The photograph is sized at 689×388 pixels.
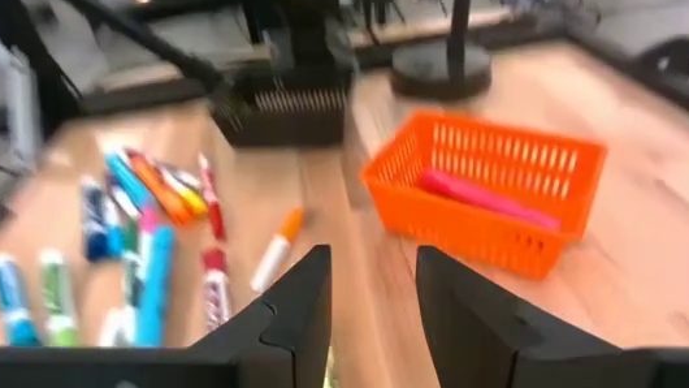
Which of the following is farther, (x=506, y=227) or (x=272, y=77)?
(x=272, y=77)

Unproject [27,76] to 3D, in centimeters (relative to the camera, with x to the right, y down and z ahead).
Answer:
(-39.6, -14.7, 51.0)

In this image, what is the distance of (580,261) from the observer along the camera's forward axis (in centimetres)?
30.4

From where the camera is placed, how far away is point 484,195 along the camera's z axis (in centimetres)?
34.0

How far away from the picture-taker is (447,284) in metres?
0.083

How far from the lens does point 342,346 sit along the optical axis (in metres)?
0.271

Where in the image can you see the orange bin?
(482,185)

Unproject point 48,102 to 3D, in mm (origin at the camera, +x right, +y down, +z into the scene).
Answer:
(-398, -123, 550)

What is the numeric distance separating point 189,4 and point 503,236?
2.800ft

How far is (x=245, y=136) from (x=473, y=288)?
0.409 metres

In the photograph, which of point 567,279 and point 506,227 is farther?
point 567,279

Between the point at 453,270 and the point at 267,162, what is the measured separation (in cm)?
37.7

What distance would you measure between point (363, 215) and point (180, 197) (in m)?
0.177

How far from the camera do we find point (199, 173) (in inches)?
17.41

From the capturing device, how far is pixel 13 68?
1.654ft

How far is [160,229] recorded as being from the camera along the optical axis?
35.5cm

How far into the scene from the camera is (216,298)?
11.53 inches

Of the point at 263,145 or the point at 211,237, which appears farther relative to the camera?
the point at 263,145
